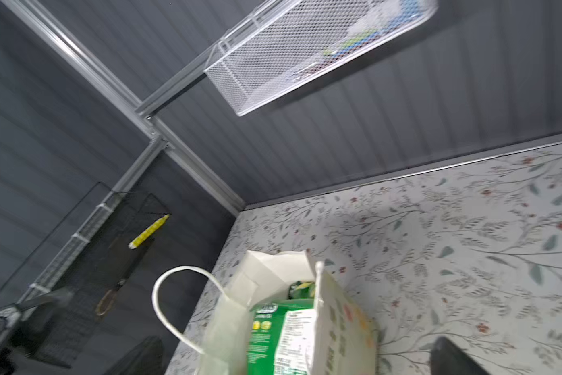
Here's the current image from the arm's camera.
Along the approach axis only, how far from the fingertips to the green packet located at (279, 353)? The approach depth from the fingertips to the green packet located at (279, 353) is about 0.160 meters.
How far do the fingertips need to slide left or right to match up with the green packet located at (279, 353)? The left/right gap between the gripper fingers and the green packet located at (279, 353) measures 0.019 meters left.
